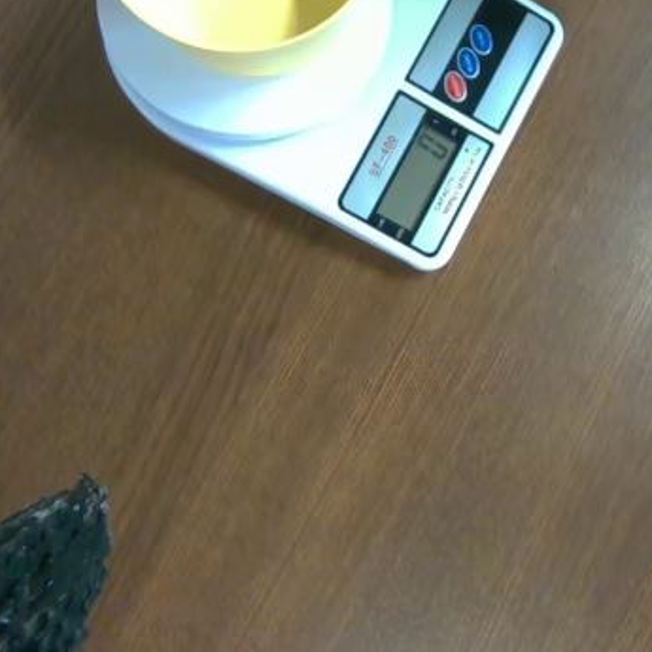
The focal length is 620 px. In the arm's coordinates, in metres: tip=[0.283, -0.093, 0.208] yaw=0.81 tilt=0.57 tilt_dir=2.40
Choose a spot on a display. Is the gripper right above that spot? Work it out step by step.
Display: at (431, 152)
Spot straight below the gripper: (403, 428)
Gap right in the picture ≈ 0.013 m
Gap up in the picture ≈ 0.138 m
Picture right, in the arm's axes = (cos(yaw), sin(yaw)) = (cos(0.81), sin(0.81)) = (0.689, 0.724)
Picture up, in the arm's axes = (-sin(yaw), cos(yaw)) = (-0.724, 0.689)
Move = gap right × picture right + gap up × picture up = 0.013 × (0.689, 0.724) + 0.138 × (-0.724, 0.689) = (-0.091, 0.104) m
New position = tip + move = (0.283, -0.093) + (-0.091, 0.104) = (0.192, 0.011) m
Distance to move = √((-0.091)² + 0.104²) = 0.138 m
Lined up (within 0.02 m)? 0.138 ≥ 0.02, so no
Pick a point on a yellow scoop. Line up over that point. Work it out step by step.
Yellow scoop: at (256, 17)
Spot straight below the gripper: (403, 428)
Gap right in the picture ≈ -0.072 m
Gap up in the picture ≈ 0.194 m
Picture right, in the arm's axes = (cos(yaw), sin(yaw)) = (cos(0.81), sin(0.81)) = (0.689, 0.724)
Picture up, in the arm's axes = (-sin(yaw), cos(yaw)) = (-0.724, 0.689)
Move = gap right × picture right + gap up × picture up = -0.072 × (0.689, 0.724) + 0.194 × (-0.724, 0.689) = (-0.190, 0.082) m
New position = tip + move = (0.283, -0.093) + (-0.190, 0.082) = (0.093, -0.011) m
Distance to move = √((-0.190)² + 0.082²) = 0.207 m
Lined up before the move (within 0.02 m)? 0.207 ≥ 0.02, so no
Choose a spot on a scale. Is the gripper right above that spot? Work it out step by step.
Scale: at (373, 133)
Spot straight below the gripper: (403, 428)
Gap right in the picture ≈ -0.016 m
Gap up in the picture ≈ 0.146 m
Picture right, in the arm's axes = (cos(yaw), sin(yaw)) = (cos(0.81), sin(0.81)) = (0.689, 0.724)
Picture up, in the arm's axes = (-sin(yaw), cos(yaw)) = (-0.724, 0.689)
Move = gap right × picture right + gap up × picture up = -0.016 × (0.689, 0.724) + 0.146 × (-0.724, 0.689) = (-0.117, 0.089) m
New position = tip + move = (0.283, -0.093) + (-0.117, 0.089) = (0.166, -0.004) m
Distance to move = √((-0.117)² + 0.089²) = 0.147 m
Lined up (within 0.02 m)? 0.147 ≥ 0.02, so no
